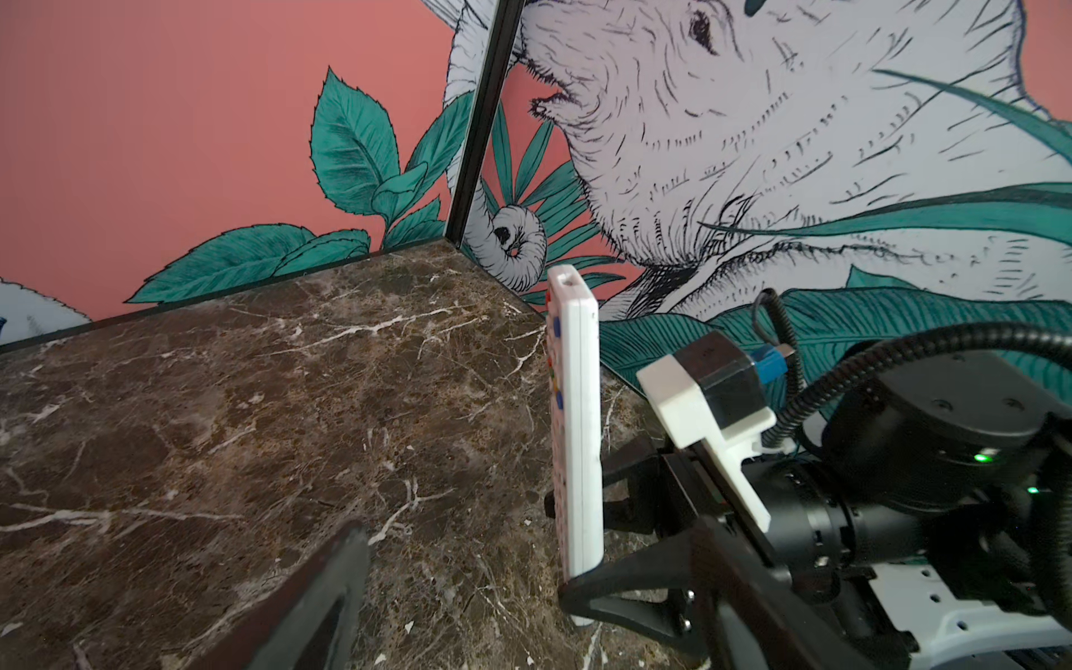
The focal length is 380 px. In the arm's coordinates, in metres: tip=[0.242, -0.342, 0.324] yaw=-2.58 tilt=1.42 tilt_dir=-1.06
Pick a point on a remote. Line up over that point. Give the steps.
Remote: at (577, 441)
Where the gripper would land: below the image
Gap right in the image ~ 0.033 m
Gap up in the image ~ 0.055 m
Image right, in the arm's axes = (cos(yaw), sin(yaw)) = (cos(-2.58), sin(-2.58)) = (-0.846, -0.533)
Image up, in the arm's axes = (-sin(yaw), cos(yaw)) = (0.533, -0.846)
Move = gap right * image right + gap up * image up = 0.033 * (-0.846, -0.533) + 0.055 * (0.533, -0.846) = (0.001, -0.064) m
Goal = tip + move = (0.242, -0.342) + (0.001, -0.064) = (0.243, -0.406) m
Length of the move = sqrt(0.001**2 + (-0.064)**2) = 0.064 m
Already lined up (within 0.02 m)? 0.064 >= 0.02, so no
